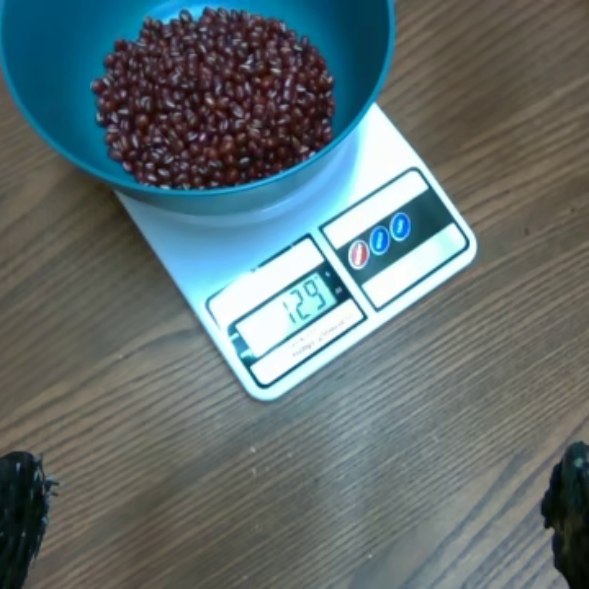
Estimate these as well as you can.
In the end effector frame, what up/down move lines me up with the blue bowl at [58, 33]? up: 74 millimetres
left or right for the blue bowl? left
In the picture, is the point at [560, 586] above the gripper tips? no
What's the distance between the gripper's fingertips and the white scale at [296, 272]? 194 millimetres
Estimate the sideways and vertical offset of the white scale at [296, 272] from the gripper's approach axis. left: 4 millimetres and down: 41 millimetres
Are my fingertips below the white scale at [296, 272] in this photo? yes
